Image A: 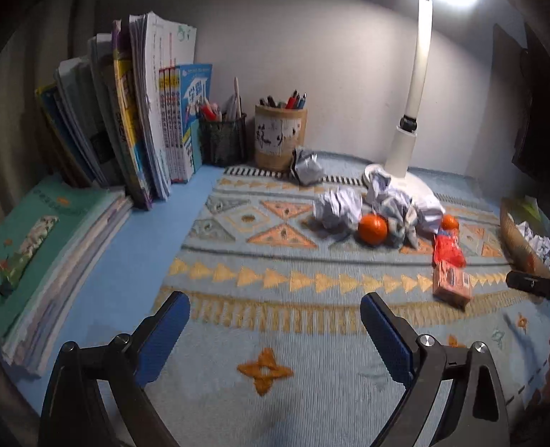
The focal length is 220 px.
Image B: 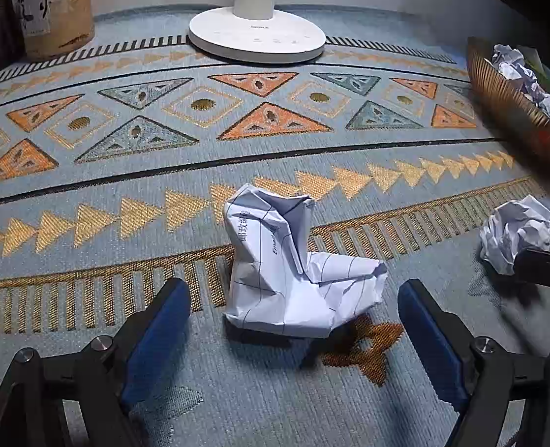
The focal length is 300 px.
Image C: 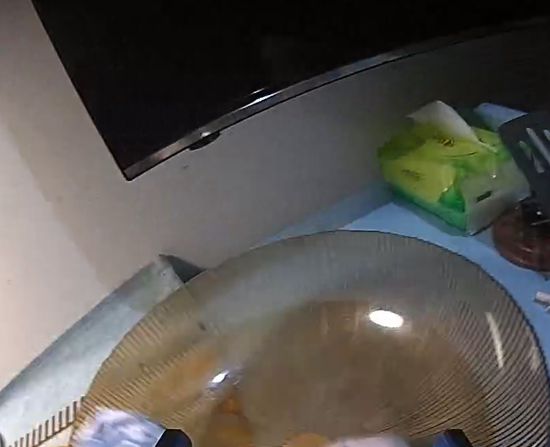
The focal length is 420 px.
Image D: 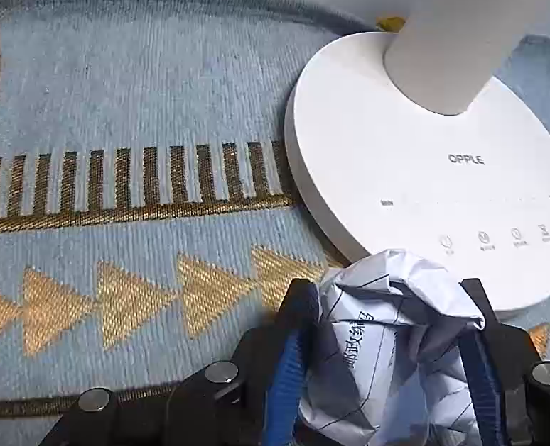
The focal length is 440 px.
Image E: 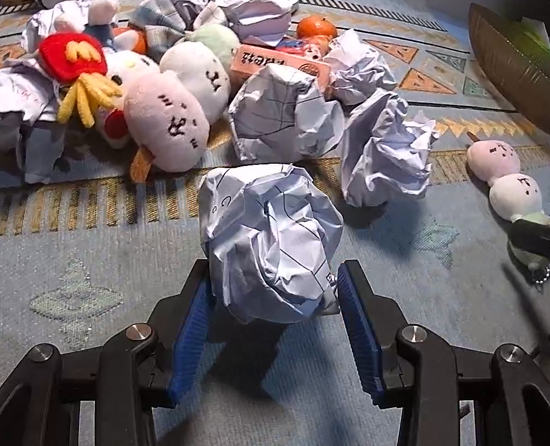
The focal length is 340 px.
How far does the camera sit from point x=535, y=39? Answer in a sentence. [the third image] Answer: It's about 45.8 cm away.
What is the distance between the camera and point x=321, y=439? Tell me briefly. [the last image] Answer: Close to 12.6 cm.
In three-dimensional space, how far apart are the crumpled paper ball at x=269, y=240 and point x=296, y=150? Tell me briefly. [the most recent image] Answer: Somewhere around 8.3 cm.
